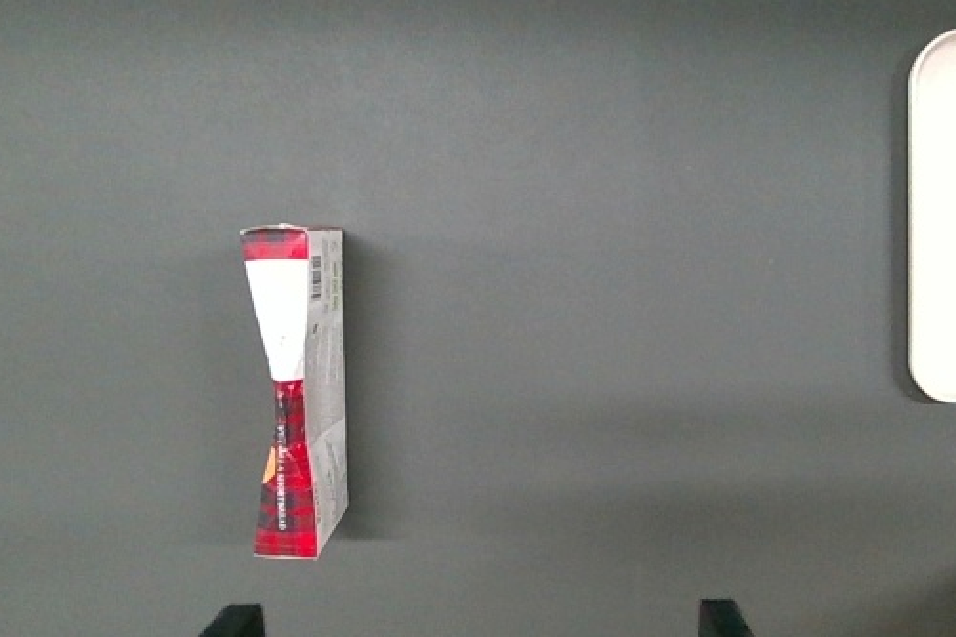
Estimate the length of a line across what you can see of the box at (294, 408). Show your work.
Real size ≈ 21.0 cm
Opposite edges: (291, 225), (298, 557)
Size in pixels = √((298 − 291)² + (557 − 225)²) = 332 px
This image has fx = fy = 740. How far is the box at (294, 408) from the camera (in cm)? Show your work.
Depth = focal length × real size ÷ size in pixels = 740 × 21.0 ÷ 332 = 46.8 cm
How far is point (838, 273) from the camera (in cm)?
54.3
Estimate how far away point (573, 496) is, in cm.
57.2
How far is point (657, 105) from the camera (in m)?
0.523
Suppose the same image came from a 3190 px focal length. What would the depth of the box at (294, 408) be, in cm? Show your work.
Depth = focal length × real size ÷ size in pixels = 3190 × 21.0 ÷ 332 = 201.8 cm
